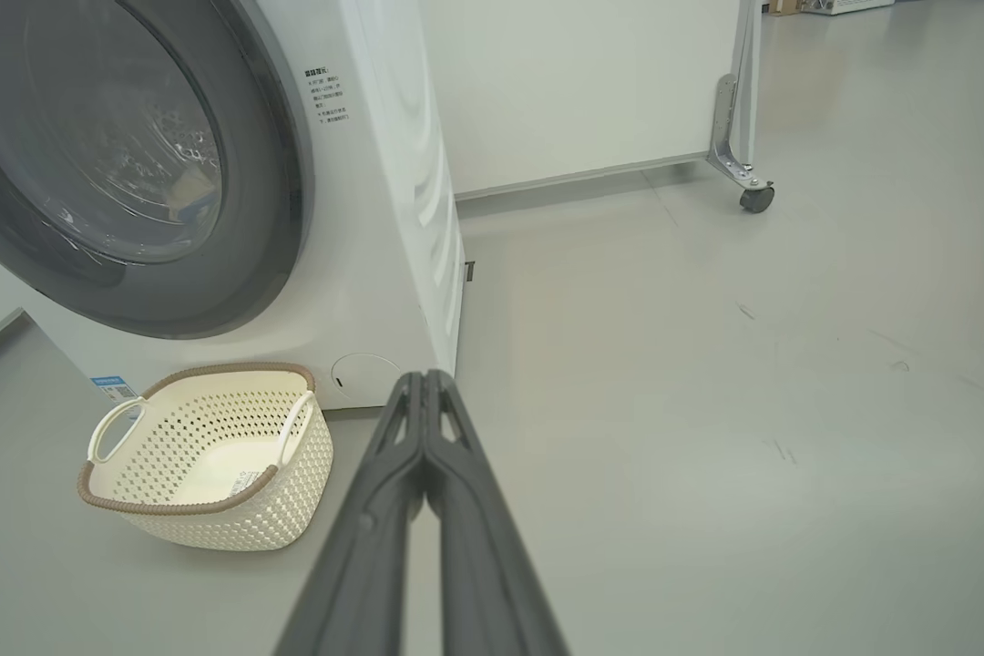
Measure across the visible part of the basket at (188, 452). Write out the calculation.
Physical size ≈ 30.8 cm
Edge pixels: (88, 447), (330, 461)
Apparent size = √((330 - 88)² + (461 - 447)²) = 242 px
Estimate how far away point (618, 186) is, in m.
1.155
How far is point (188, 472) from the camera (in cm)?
68.2
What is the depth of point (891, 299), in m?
0.658
